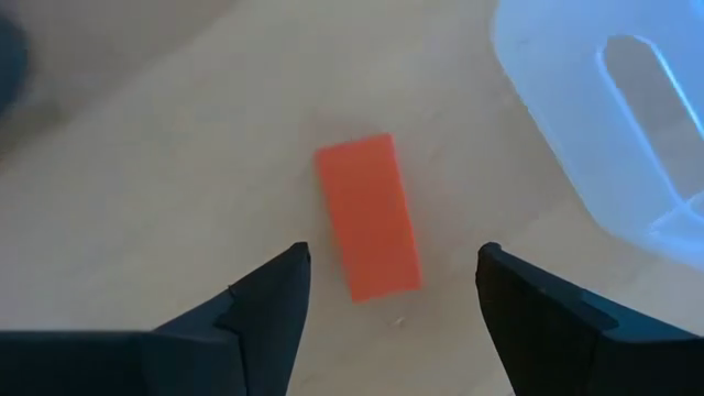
What's the camera depth reading for the red block @ (x=369, y=218)? [centimetres]
13.8 cm
What's the camera depth reading for the spot at pixel (x=424, y=328)? [centimetres]
14.8 cm
What's the camera depth reading for the spot at pixel (x=591, y=188)? [centimetres]
15.0 cm
